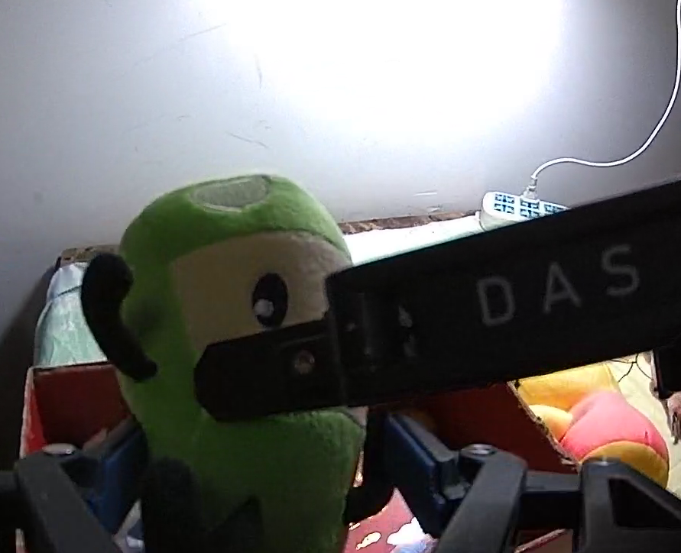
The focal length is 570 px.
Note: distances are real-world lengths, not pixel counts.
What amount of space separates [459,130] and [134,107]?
0.477 metres

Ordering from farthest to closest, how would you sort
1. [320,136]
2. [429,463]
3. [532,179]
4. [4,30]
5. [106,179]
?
[532,179]
[320,136]
[106,179]
[4,30]
[429,463]

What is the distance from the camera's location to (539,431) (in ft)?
1.040

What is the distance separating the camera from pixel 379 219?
2.794ft

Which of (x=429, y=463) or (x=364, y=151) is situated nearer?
(x=429, y=463)

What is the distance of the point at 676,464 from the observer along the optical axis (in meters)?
0.454

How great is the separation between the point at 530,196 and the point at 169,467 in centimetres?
84.1

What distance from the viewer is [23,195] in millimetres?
646

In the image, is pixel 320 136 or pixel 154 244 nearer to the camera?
pixel 154 244

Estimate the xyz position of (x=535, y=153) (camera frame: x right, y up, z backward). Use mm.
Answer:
(336, 208, -920)

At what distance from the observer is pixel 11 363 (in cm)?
74.5

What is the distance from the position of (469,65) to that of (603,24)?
0.295m

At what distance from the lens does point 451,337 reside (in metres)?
0.073

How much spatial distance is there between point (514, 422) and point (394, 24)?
1.897 ft

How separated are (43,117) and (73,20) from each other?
12.7 centimetres

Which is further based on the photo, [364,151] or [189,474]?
[364,151]

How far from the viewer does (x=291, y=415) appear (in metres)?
0.121

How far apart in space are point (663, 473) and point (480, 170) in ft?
2.019

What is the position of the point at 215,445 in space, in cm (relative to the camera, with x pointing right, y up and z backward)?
(-2.8, -3.8, -12.2)

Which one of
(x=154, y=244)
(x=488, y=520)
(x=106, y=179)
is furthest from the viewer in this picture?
(x=106, y=179)

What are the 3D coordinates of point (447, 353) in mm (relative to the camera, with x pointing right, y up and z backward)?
(14, -10, -74)

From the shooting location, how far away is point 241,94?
2.287 feet

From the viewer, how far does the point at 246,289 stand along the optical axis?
139mm
